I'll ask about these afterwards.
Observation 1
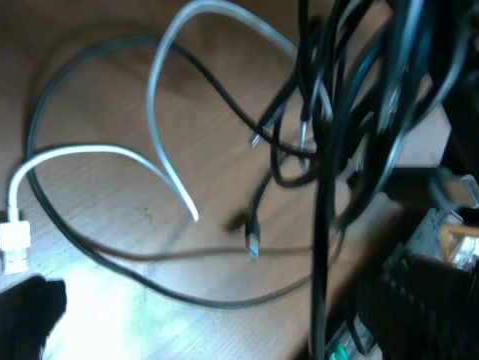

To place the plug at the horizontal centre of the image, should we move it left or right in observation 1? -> Right.
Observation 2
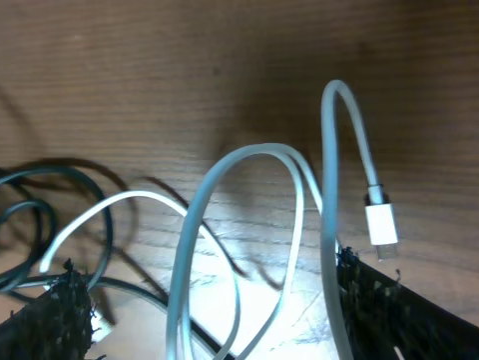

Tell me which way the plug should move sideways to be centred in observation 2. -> Left.
